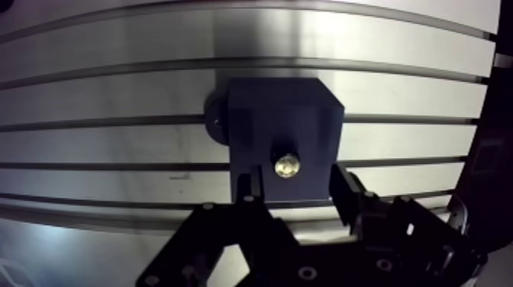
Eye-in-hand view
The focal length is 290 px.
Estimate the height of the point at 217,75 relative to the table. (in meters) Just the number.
0.000
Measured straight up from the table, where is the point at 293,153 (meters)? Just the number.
0.073
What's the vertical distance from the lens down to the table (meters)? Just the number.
0.237
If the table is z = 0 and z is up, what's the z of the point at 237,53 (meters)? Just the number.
0.000
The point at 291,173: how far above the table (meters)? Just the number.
0.077
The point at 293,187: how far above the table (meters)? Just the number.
0.072
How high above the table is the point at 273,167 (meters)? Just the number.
0.075
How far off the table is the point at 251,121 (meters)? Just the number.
0.070
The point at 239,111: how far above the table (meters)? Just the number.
0.069
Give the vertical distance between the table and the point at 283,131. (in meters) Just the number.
0.071
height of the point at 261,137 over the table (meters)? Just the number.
0.070
